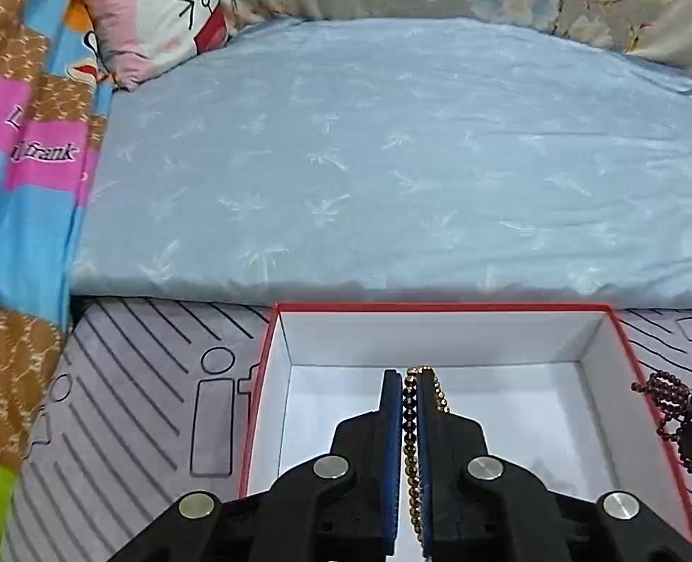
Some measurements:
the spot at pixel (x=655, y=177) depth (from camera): 45.5cm
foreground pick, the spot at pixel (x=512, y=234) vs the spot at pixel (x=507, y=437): The spot at pixel (x=507, y=437)
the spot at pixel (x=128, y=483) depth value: 24.3cm
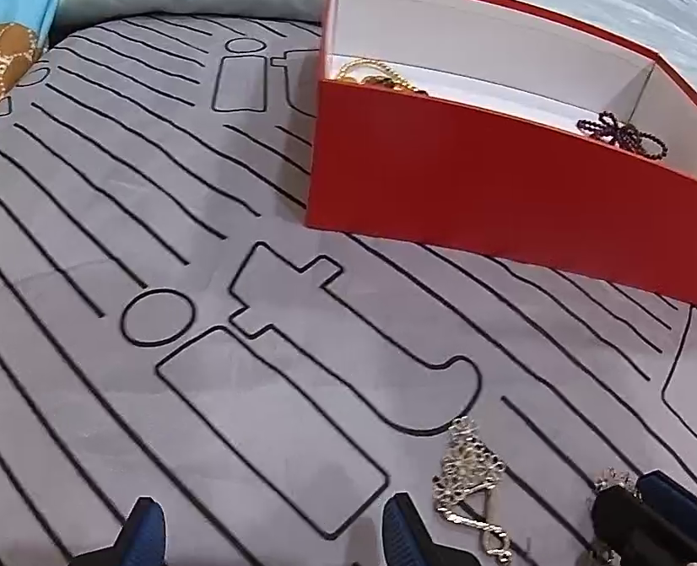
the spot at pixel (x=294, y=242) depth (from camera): 19.9cm
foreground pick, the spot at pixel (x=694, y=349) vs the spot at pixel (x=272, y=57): The spot at pixel (x=694, y=349)
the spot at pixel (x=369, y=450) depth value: 14.8cm
